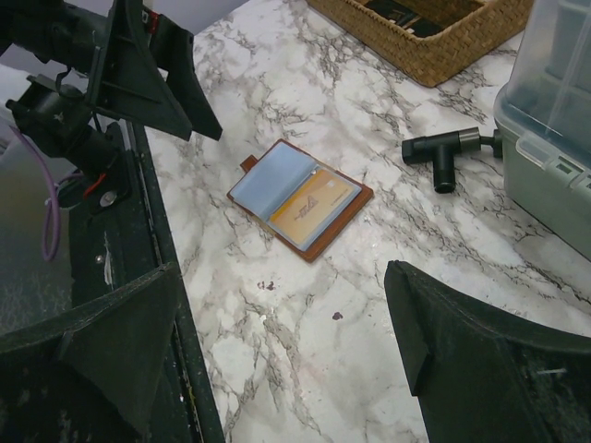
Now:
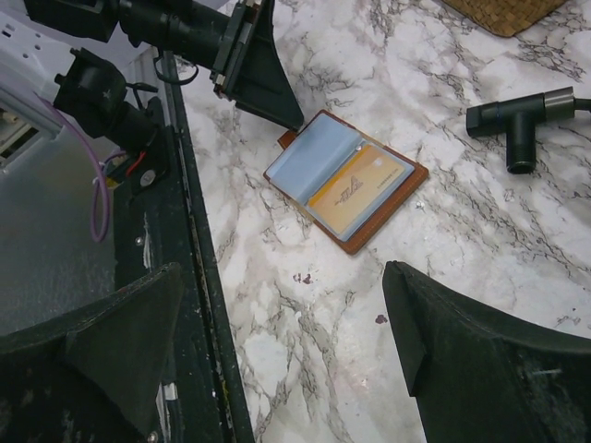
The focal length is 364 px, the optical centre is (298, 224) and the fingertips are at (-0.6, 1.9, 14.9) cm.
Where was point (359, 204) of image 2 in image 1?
[315, 219]
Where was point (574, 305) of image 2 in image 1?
[487, 293]
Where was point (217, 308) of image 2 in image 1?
[182, 320]
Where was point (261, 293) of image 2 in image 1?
[227, 301]
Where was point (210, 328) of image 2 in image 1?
[175, 338]
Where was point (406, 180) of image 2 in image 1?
[355, 198]
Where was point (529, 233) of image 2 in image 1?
[453, 239]
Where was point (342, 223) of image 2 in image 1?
[301, 235]
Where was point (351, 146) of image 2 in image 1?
[307, 170]
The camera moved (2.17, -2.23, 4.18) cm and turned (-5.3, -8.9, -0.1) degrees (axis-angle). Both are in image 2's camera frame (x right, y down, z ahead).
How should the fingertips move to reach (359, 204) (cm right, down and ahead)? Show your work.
Same point in image 1: (315, 219)
Lens distortion: small
Without the rotation = (315, 219) rotated by (5.3, 8.9, 0.1) degrees = (373, 185)
Parallax in y = 185 - 204 = -19 px
Pixels from centre = 185 - 224 = -39 px
Depth = (focal length * move down - pixels from centre * move ahead) / parallax = (364 * (-2.23) - (-39) * 4.18) / (-19) = (-811.72 - (-163.02)) / (-19) = -648.7 / (-19) = 34.1 cm
Right of the camera = (x - centre x) * depth / focal length = (359 - 298) * 34.1 / 364 = 5.7 cm
Down from the camera = (y - centre y) * depth / focal length = (204 - 224) * 34.1 / 364 = -1.9 cm
Offset = (right, down, depth) - fingertips = (5.7, -1.9, 34.1) - (-0.6, 1.9, 14.9) = (6.3, -3.8, 19.2) cm
Would the fingertips close on that exact spot? no
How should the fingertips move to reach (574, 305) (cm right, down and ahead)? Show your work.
Same point in image 1: (487, 293)
Lens distortion: small
Without the rotation = (487, 293) rotated by (5.3, 8.9, 0.1) degrees = (562, 264)
Parallax in y = 264 - 305 = -41 px
Pixels from centre = 264 - 224 = 40 px
Depth = (focal length * move down - pixels from centre * move ahead) / parallax = (364 * (-2.23) - 40 * 4.18) / (-41) = (-811.72 - 167.2) / (-41) = -978.92 / (-41) = 23.9 cm
Right of the camera: about 18.5 cm
Down from the camera: about 5.5 cm
Offset = (right, down, depth) - fingertips = (18.5, 5.5, 23.9) - (-0.6, 1.9, 14.9) = (19.1, 3.6, 9.0) cm
Would the fingertips close on that exact spot? no
